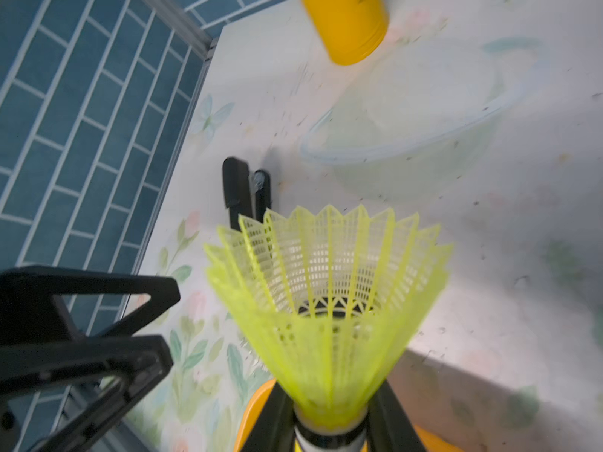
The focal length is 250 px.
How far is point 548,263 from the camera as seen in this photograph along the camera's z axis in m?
0.186

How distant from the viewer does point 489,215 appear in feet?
0.711

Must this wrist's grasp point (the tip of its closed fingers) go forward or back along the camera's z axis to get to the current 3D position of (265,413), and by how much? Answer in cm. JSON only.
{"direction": "back", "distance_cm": 2.2}

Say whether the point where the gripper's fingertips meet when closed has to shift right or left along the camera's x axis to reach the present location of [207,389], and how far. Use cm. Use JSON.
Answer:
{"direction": "left", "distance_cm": 12.8}

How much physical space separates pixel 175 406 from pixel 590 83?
571mm

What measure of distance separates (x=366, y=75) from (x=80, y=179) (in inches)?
20.25

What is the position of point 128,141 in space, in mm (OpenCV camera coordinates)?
(-336, -155, 532)

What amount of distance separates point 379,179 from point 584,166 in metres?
0.171

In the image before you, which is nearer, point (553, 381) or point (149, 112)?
point (553, 381)

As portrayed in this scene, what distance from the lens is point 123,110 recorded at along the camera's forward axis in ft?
1.701

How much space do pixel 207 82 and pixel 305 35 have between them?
0.801 ft

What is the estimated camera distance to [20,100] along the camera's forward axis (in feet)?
1.397

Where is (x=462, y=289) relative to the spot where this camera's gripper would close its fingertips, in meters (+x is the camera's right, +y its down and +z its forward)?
(0.135, 0.000, 0.119)

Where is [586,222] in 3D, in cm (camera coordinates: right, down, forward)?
(22.4, -0.3, 18.0)

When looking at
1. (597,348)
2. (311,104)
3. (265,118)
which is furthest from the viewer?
(265,118)

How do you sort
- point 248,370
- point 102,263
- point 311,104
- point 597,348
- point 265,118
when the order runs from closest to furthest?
point 597,348
point 248,370
point 311,104
point 265,118
point 102,263

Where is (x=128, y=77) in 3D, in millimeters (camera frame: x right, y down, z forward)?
(-324, -263, 517)

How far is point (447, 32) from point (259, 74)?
303mm

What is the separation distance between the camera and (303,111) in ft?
1.252

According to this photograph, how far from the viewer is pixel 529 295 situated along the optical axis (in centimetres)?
18.7

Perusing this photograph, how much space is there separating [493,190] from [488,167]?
0.023 m

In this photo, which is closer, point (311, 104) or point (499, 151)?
point (499, 151)

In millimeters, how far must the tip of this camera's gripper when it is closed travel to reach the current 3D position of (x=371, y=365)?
57

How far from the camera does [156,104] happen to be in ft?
1.835

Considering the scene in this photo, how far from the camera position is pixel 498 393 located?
18.1 cm

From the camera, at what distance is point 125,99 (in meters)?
0.518

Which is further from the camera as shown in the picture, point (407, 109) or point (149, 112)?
point (149, 112)
